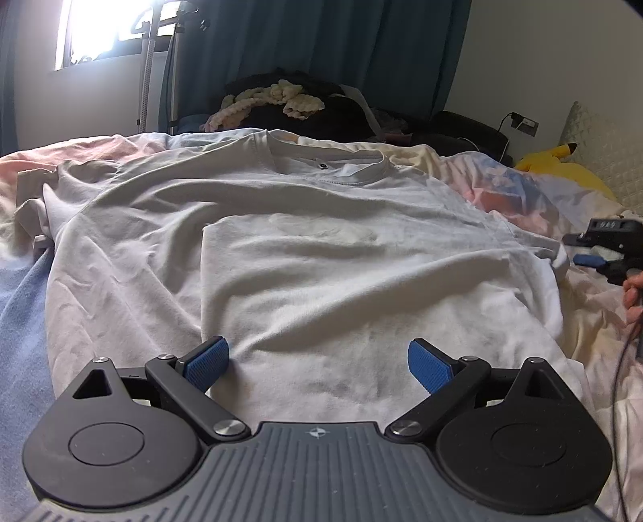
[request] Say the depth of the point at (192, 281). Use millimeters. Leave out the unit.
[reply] 187
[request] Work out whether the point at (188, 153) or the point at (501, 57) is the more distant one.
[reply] point at (501, 57)
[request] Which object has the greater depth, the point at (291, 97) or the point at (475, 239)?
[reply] point at (291, 97)
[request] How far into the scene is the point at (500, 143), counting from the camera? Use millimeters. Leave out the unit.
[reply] 1275
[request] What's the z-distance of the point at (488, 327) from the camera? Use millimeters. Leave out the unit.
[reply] 199
